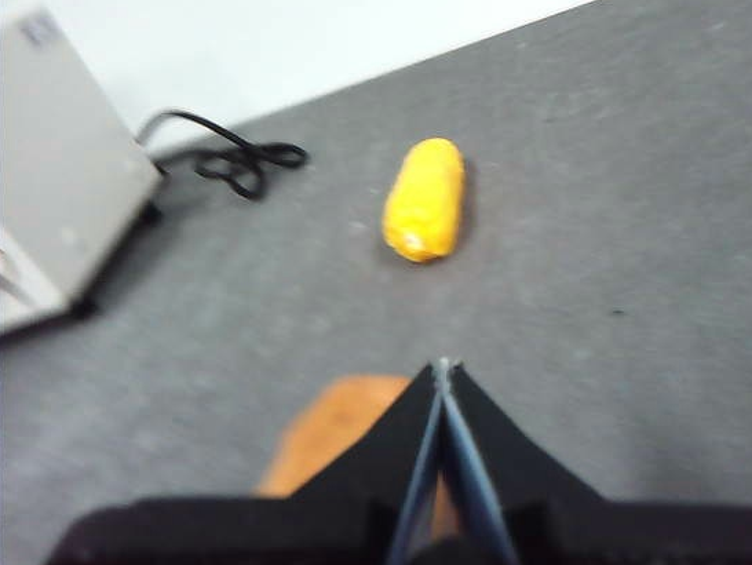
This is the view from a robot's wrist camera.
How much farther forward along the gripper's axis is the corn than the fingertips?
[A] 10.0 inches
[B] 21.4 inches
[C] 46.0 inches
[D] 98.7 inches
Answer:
[A] 10.0 inches
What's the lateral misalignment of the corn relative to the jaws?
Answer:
Left 0.6 inches
